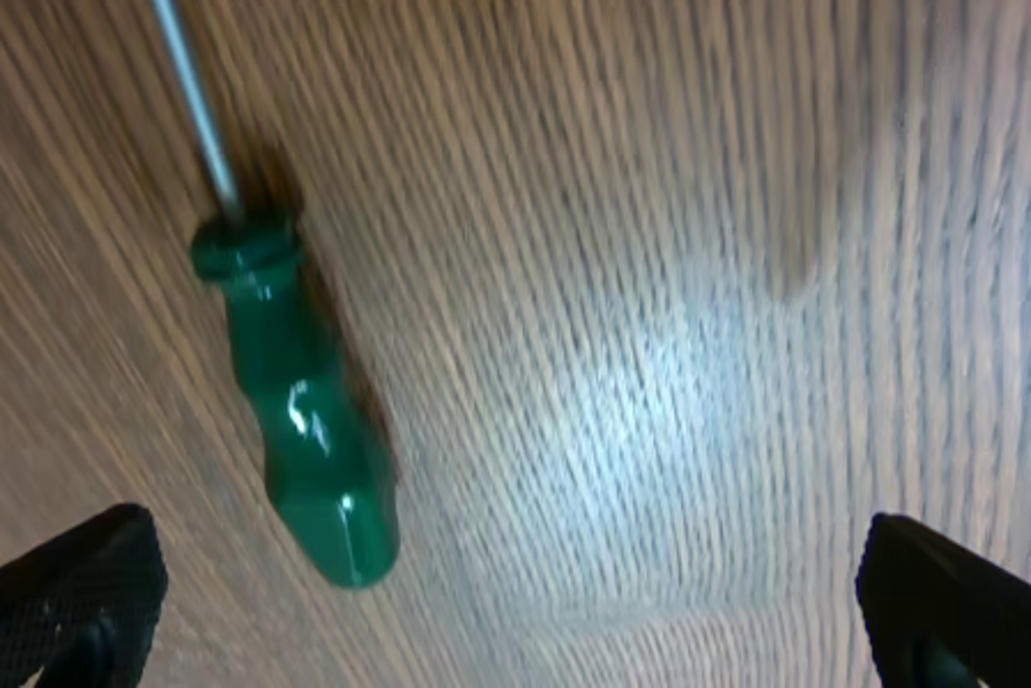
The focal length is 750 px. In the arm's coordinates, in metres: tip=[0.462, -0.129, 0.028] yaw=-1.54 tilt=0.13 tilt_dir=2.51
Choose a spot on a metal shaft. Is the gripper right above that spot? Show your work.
Metal shaft: at (222, 173)
Where the gripper would land: (527, 358)
Gap right in the picture ≈ -0.048 m
Gap up in the picture ≈ 0.032 m
Picture right, in the arm's axes = (cos(yaw), sin(yaw)) = (cos(-1.54), sin(-1.54)) = (0.031, -1.000)
Picture up, in the arm's axes = (-sin(yaw), cos(yaw)) = (1.000, 0.031)
Move = gap right × picture right + gap up × picture up = -0.048 × (0.031, -1.000) + 0.032 × (1.000, 0.031) = (0.031, 0.049) m
Target = tip + move = (0.462, -0.129) + (0.031, 0.049) = (0.493, -0.080) m
Distance to move = √(0.031² + 0.049²) = 0.058 m
Lined up (within 0.02 m)? 0.058 ≥ 0.02, so no
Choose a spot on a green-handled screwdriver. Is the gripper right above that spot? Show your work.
Green-handled screwdriver: at (327, 468)
Where the gripper would land: (527, 358)
Gap right in the picture ≈ -0.032 m
Gap up in the picture ≈ -0.013 m
Picture right, in the arm's axes = (cos(yaw), sin(yaw)) = (cos(-1.54), sin(-1.54)) = (0.031, -1.000)
Picture up, in the arm's axes = (-sin(yaw), cos(yaw)) = (1.000, 0.031)
Move = gap right × picture right + gap up × picture up = -0.032 × (0.031, -1.000) + (-0.013) × (1.000, 0.031) = (-0.014, 0.032) m
Target = tip + move = (0.462, -0.129) + (-0.014, 0.032) = (0.448, -0.097) m
Distance to move = √((-0.014)² + 0.032²) = 0.035 m
Lined up (within 0.02 m)? 0.035 ≥ 0.02, so no
